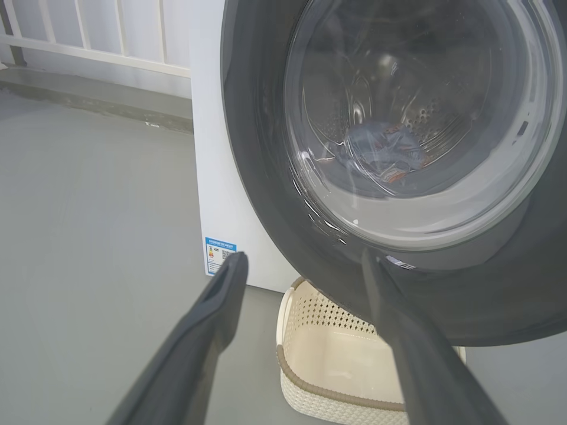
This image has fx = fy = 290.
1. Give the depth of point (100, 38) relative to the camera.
Maybe 45.0 in.
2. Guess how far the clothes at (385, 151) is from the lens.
The clothes at (385, 151) sits about 19.2 in away.
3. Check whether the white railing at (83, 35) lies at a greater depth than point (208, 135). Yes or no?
yes
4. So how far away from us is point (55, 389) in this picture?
The camera is 18.2 in from point (55, 389).
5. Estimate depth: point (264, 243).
Point (264, 243) sits about 21.8 in away.
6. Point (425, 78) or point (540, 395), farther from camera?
Probably point (540, 395).
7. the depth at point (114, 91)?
47.8 in or so.
